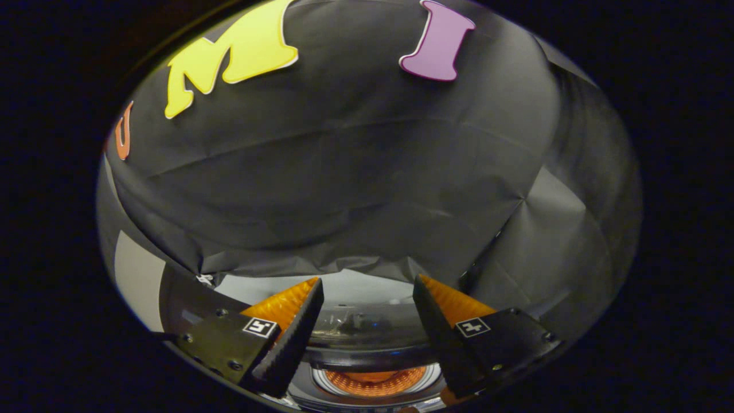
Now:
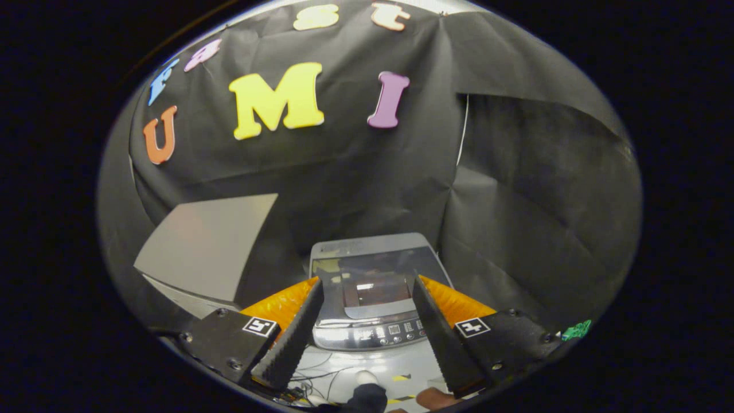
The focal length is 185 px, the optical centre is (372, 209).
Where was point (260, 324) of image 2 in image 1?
on the gripper
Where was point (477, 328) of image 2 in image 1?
on the gripper
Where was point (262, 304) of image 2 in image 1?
on the gripper
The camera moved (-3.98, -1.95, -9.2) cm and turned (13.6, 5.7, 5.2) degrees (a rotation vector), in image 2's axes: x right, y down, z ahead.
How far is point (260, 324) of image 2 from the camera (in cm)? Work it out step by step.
In image 1: it moves with the camera, so can't triangulate
Depth by eye ≈ 6.0 cm
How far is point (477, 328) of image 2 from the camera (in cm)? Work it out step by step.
In image 1: it moves with the camera, so can't triangulate
Depth by eye ≈ 5.9 cm
